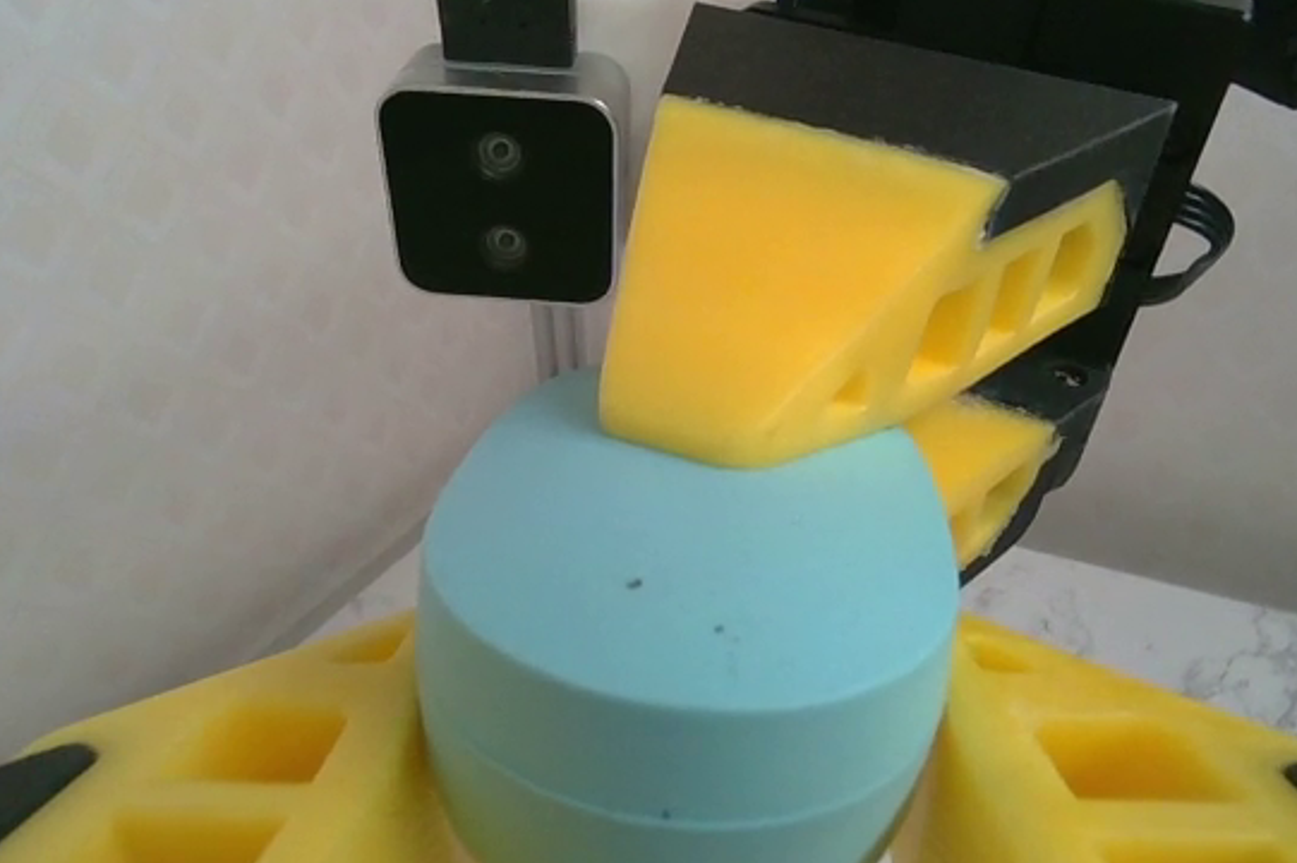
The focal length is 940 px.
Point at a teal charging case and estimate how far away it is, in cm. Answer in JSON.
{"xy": [686, 660], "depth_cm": 5.5}
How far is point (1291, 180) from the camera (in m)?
0.567
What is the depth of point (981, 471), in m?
0.118
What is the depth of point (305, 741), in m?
0.067
